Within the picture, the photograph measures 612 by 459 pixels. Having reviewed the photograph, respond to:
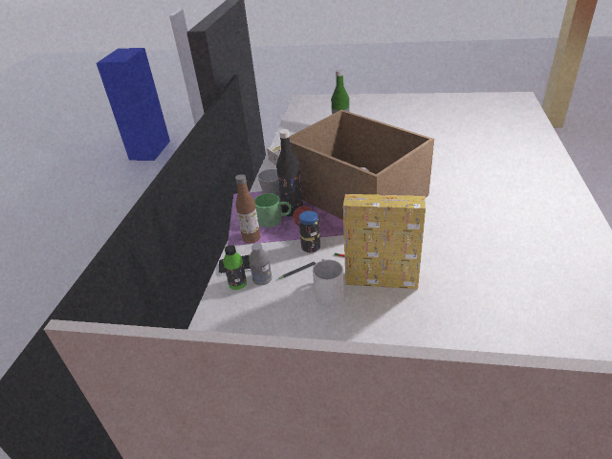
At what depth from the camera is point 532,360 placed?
2.064ft

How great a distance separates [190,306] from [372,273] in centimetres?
98.6

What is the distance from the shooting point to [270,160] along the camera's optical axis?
1.95 m

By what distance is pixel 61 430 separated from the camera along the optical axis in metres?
1.22

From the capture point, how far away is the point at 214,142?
2.21m

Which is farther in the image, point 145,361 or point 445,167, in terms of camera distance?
point 445,167

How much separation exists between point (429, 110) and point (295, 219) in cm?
105.9

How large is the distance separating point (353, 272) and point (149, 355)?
68.9cm

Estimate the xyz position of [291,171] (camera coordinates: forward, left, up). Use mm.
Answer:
(1525, 48, 186)

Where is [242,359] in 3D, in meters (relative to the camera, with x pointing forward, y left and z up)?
(0.708, 0.095, -0.193)

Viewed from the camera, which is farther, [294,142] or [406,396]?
[294,142]

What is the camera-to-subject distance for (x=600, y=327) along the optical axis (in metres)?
1.17

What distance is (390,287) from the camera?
1325mm

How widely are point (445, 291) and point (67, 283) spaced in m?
2.17

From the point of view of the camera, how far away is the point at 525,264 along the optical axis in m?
1.36

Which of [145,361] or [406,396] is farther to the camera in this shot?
[145,361]

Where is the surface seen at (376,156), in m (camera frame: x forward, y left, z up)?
(1.748, -0.259, 0.269)

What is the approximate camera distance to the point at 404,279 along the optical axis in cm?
130.0

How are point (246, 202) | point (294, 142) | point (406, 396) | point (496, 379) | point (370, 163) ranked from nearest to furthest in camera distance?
point (496, 379), point (406, 396), point (246, 202), point (294, 142), point (370, 163)

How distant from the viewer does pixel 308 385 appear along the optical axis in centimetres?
72.4

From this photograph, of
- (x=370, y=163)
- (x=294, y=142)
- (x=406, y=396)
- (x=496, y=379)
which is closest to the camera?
(x=496, y=379)

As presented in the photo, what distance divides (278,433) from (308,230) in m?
0.69

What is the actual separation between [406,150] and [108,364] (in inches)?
46.97
